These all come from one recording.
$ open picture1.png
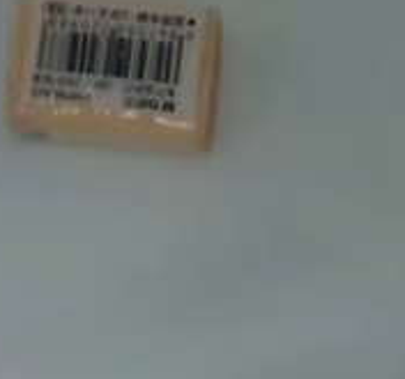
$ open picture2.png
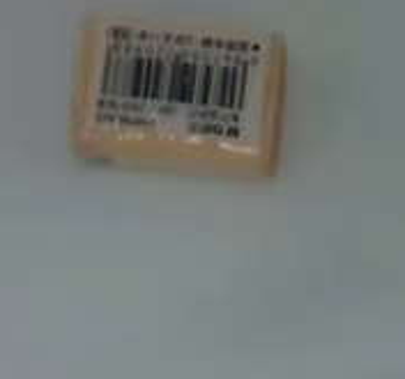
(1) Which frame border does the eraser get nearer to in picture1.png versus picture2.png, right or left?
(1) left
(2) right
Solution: (1) left
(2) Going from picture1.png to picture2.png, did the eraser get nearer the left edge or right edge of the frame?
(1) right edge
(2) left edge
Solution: (1) right edge
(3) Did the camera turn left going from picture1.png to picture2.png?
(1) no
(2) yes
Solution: (2) yes
